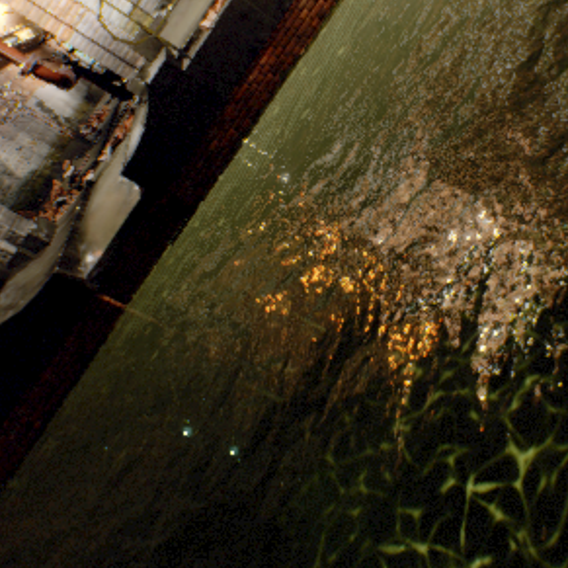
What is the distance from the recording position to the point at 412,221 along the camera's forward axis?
9916 millimetres

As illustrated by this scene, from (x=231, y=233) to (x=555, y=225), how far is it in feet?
15.6

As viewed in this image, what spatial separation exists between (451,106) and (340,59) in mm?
1955

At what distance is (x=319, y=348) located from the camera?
35.1 ft

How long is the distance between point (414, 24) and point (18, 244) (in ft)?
25.1

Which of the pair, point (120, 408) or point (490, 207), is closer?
point (490, 207)

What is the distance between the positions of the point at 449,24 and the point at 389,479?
658 cm

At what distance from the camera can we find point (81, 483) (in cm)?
1099

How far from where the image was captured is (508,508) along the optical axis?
7.57 metres

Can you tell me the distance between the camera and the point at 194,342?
10.2 meters

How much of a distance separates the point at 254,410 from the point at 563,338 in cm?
536

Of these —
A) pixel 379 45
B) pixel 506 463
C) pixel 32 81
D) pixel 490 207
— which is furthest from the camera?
pixel 32 81

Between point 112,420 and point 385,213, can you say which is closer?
point 385,213

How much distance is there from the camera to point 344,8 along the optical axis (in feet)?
27.1

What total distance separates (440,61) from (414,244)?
2.93 metres

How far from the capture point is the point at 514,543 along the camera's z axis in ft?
24.0

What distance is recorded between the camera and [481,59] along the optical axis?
8899mm

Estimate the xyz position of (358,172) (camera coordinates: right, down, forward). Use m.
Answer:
(1.16, -1.73, 9.41)

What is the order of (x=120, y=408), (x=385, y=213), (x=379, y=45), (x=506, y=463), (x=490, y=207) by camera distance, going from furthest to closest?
(x=120, y=408), (x=385, y=213), (x=490, y=207), (x=379, y=45), (x=506, y=463)

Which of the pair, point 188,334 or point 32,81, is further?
point 32,81

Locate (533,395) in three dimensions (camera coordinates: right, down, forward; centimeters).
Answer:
(312, 135, 775)

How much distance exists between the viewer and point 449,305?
365 inches

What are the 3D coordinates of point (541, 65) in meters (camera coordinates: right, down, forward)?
(4.01, -3.38, 8.89)
